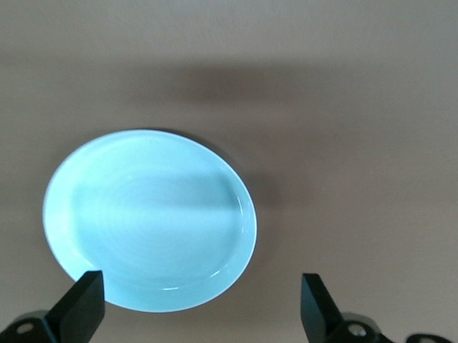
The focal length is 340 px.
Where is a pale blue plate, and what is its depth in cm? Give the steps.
Pixel: (145, 207)
Opposite edges: (43, 220), (255, 220)
Apparent size = 255 − 43 = 212 px
True size ≈ 18.9 cm
Distance from the camera = focal length × true size / apparent size = 340 × 18.9 / 212 = 30.3 cm
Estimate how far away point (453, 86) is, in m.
0.271
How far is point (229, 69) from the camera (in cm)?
26.6
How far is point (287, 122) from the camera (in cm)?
28.1
